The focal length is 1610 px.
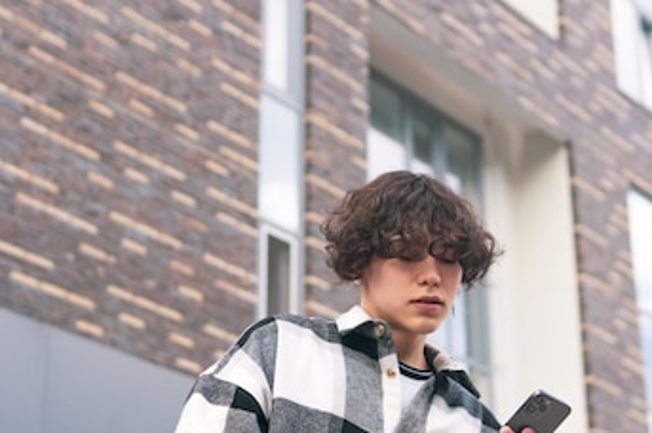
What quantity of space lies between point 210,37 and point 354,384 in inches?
363

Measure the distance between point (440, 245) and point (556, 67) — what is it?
13968 mm

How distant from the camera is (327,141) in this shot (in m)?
12.9

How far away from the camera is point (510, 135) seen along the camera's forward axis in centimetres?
1664

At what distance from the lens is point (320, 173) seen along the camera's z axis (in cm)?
1266

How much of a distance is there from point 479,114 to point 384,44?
6.54 feet

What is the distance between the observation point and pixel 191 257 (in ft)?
36.0

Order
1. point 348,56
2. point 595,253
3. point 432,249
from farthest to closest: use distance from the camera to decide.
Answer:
point 595,253, point 348,56, point 432,249

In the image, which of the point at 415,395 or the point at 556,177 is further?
the point at 556,177

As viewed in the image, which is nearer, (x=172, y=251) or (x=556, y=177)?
(x=172, y=251)

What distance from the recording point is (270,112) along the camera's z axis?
1254 centimetres

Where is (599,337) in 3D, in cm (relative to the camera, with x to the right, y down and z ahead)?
(266, 117, 1563)

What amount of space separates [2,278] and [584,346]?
7.33m

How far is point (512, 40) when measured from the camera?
1600 cm

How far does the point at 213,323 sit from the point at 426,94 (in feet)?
18.0

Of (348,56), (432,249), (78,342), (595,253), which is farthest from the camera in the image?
(595,253)

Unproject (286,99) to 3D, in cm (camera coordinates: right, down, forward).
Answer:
(-32, -92, 1279)

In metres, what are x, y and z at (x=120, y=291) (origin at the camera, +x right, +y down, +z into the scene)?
(-1.32, 0.48, 10.37)

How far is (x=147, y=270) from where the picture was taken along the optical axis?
34.8ft

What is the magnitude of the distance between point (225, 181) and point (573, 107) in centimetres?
613

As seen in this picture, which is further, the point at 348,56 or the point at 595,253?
the point at 595,253

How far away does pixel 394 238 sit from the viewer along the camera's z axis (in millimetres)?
2852

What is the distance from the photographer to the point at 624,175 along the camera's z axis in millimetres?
17071
